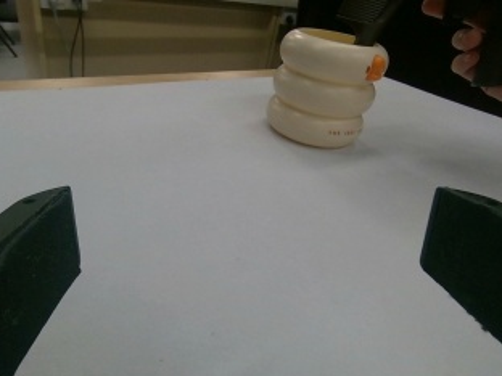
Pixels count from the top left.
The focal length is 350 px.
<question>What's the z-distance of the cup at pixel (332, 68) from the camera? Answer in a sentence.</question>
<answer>The cup at pixel (332, 68) sits 30.6 centimetres from the camera.</answer>
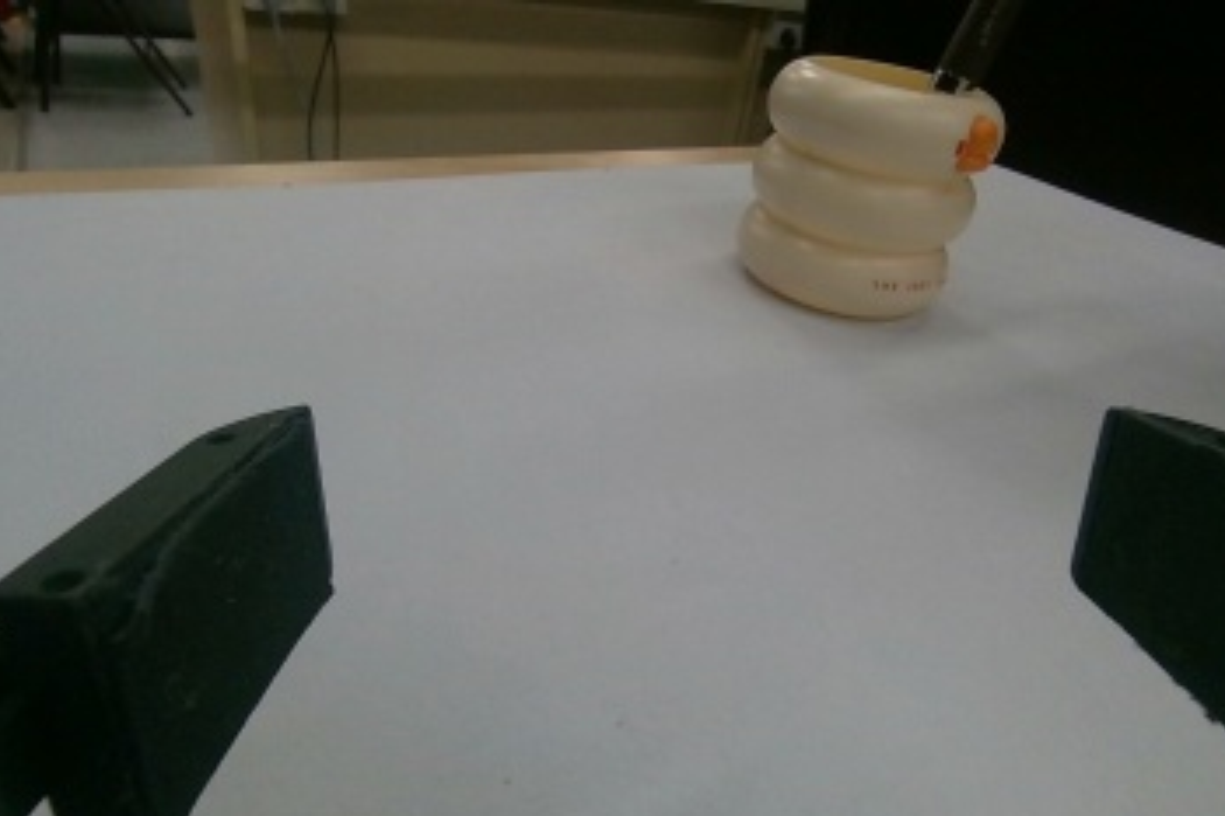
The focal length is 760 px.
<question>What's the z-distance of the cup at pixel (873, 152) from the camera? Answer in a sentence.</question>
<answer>The cup at pixel (873, 152) sits 30.7 centimetres from the camera.</answer>
